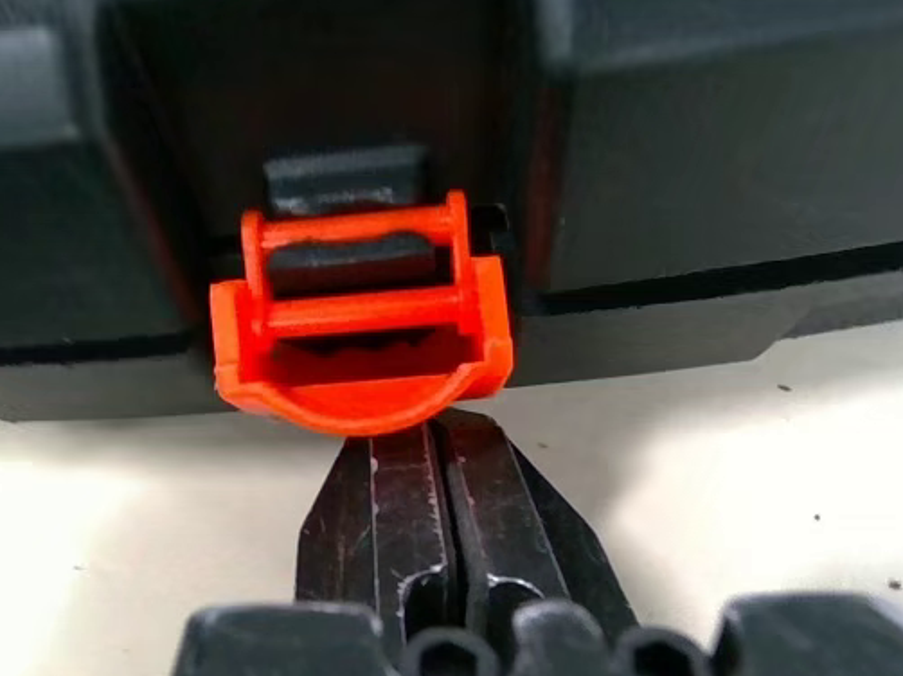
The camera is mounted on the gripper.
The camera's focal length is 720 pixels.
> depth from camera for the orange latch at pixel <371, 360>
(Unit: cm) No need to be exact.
7 cm
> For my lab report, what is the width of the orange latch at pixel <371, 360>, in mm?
27 mm
